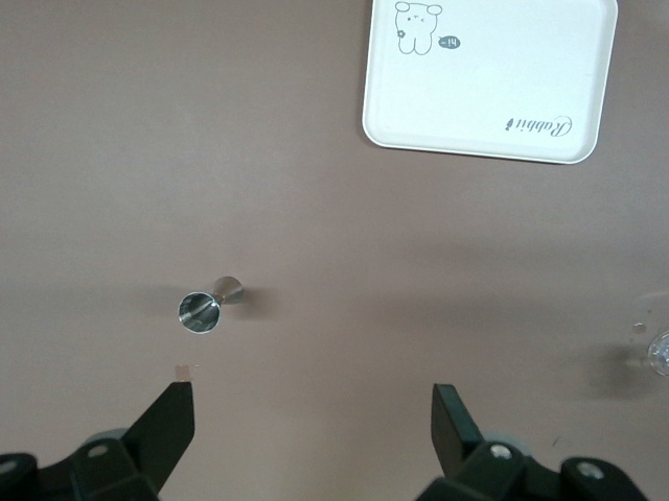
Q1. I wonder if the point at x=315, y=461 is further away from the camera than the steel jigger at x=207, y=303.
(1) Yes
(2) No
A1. 1

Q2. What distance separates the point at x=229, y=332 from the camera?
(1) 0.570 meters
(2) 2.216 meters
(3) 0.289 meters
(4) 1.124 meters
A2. 1

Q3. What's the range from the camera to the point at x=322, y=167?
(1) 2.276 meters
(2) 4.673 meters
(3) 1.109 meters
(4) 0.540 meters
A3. 4

